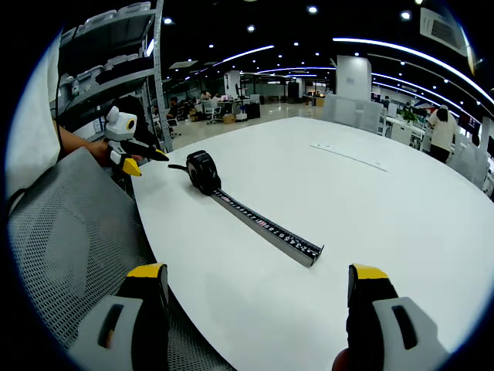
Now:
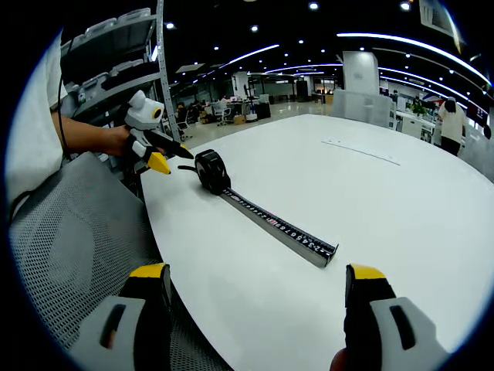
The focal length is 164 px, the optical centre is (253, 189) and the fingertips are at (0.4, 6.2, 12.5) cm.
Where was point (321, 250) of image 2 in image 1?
[308, 251]
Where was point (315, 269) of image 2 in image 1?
[302, 268]
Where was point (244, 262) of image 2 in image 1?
[234, 261]
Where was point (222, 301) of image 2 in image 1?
[216, 299]
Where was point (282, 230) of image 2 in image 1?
[271, 231]
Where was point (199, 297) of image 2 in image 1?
[194, 297]
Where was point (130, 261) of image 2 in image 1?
[123, 260]
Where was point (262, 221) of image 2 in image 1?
[252, 222]
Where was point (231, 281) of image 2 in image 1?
[223, 280]
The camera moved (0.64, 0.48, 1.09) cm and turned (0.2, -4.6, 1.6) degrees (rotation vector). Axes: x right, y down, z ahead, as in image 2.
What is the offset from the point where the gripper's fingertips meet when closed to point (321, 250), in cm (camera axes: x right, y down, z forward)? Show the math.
Match in image 1: (308, 251)
Lens distortion: too large to triangulate
Depth ≈ 18.0 cm
Right of the camera ≈ 8.5 cm
Down from the camera ≈ 7.5 cm
From the fingertips = (right, down, depth) - fingertips = (8.5, 7.5, 18.0) - (0.4, 6.2, 12.5) = (8.1, 1.3, 5.5) cm
Would the fingertips close on that exact spot? no
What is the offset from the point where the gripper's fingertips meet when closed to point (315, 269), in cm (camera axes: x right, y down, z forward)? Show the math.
Match in image 1: (302, 268)
Lens distortion: too large to triangulate
Depth ≈ 17.5 cm
Right of the camera ≈ 7.6 cm
Down from the camera ≈ 9.8 cm
From the fingertips = (right, down, depth) - fingertips = (7.6, 9.8, 17.5) - (0.4, 6.2, 12.5) = (7.2, 3.6, 5.0) cm
Would the fingertips close on that exact spot? no
